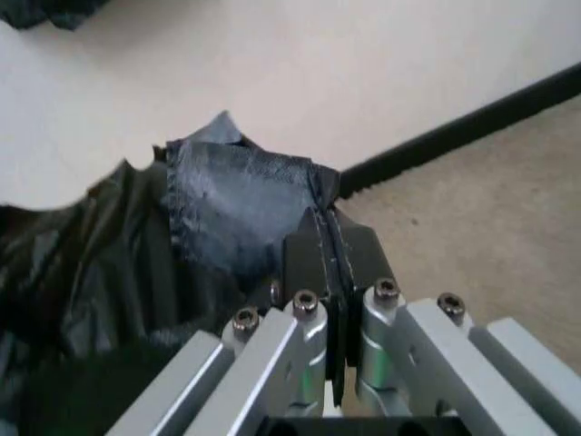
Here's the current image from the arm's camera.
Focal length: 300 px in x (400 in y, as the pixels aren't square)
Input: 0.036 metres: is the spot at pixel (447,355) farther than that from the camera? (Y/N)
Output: Y
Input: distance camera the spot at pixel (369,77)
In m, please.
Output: about 0.522 metres
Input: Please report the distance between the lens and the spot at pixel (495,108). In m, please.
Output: about 0.576 metres
